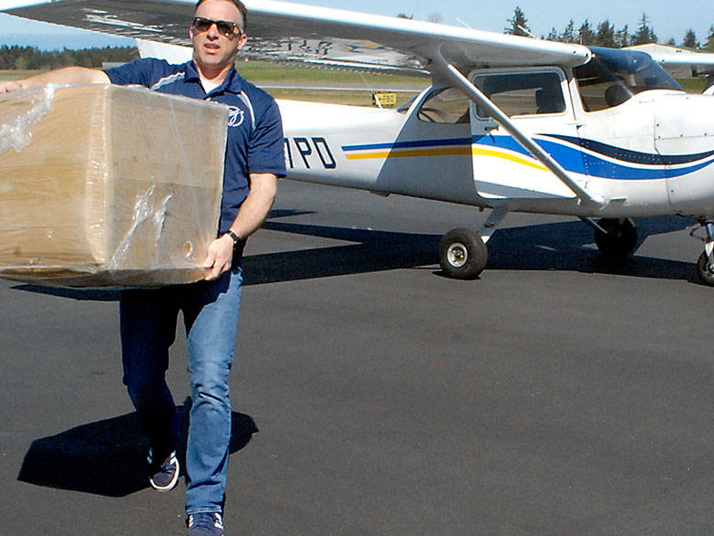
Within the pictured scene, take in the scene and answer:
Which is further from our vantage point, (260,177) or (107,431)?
(107,431)

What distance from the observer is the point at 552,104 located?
32.4 feet

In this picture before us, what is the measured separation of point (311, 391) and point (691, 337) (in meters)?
2.89

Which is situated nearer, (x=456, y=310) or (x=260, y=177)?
(x=260, y=177)

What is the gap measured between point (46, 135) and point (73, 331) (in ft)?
12.1

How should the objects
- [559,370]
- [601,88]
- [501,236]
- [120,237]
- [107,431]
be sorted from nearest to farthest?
[120,237], [107,431], [559,370], [601,88], [501,236]

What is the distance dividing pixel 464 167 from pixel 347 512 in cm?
634

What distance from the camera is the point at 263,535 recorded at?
159 inches

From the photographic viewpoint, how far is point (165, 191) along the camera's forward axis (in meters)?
3.80

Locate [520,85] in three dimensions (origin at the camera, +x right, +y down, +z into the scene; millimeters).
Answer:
(1497, -1672, 10055)

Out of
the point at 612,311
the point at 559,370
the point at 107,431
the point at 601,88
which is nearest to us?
the point at 107,431

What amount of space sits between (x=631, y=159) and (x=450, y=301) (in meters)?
2.21

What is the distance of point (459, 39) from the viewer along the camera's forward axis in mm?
9254

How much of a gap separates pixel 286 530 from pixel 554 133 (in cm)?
638

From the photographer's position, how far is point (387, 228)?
41.6ft

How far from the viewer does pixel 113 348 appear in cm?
681

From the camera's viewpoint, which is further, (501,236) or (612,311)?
(501,236)

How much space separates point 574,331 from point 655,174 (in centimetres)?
244

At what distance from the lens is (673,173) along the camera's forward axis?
9.26 metres

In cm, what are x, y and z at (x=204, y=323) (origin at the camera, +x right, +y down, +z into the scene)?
(-54, 20, 395)

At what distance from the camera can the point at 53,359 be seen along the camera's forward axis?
6.51m

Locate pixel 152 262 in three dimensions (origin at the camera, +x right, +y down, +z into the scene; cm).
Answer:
(-69, -2, 373)

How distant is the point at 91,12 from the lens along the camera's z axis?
25.0 ft
